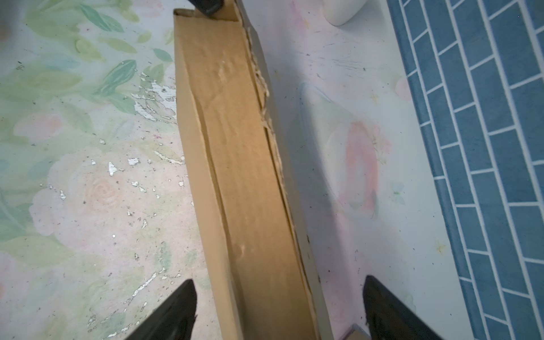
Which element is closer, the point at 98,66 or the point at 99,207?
the point at 99,207

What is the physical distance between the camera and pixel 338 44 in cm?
40.2

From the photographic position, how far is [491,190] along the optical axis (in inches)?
14.62

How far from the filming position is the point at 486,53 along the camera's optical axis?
1.165 ft

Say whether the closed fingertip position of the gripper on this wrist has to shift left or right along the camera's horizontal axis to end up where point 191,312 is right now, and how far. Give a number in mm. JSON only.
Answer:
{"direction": "left", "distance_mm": 38}

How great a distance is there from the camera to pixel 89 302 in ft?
0.713

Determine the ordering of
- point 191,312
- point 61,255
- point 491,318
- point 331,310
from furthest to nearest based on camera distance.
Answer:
1. point 491,318
2. point 331,310
3. point 61,255
4. point 191,312

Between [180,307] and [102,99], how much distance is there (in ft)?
0.970

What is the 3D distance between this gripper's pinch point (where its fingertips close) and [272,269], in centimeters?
2.5

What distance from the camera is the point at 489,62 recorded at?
35.2 cm

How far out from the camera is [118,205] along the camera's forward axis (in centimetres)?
24.0

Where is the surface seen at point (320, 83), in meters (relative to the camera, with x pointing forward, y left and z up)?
(0.371, -0.084, 0.172)

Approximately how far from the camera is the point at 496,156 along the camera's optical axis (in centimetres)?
35.9

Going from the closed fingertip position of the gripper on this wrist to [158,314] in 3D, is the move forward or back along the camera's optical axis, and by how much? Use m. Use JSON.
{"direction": "back", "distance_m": 0.024}

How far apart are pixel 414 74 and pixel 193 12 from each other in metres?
0.544

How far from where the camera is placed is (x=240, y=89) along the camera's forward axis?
0.131 m

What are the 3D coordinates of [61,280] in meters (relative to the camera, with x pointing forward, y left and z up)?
(0.213, 0.241, -0.106)

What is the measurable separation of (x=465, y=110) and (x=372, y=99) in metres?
0.186

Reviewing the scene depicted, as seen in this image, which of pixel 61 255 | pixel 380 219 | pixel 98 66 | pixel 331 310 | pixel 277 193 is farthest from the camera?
pixel 380 219

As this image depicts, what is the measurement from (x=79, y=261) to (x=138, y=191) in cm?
9.1

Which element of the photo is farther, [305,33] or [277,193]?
[305,33]

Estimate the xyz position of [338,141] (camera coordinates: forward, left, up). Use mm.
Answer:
(364, -117, 65)

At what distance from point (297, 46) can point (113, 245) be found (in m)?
0.415

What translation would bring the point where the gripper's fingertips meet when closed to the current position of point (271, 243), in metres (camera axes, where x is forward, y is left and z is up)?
(0.027, 0.002, 0.012)

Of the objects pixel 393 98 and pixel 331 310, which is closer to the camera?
pixel 331 310

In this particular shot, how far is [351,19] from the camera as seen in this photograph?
1.396 feet

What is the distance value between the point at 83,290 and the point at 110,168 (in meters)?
0.133
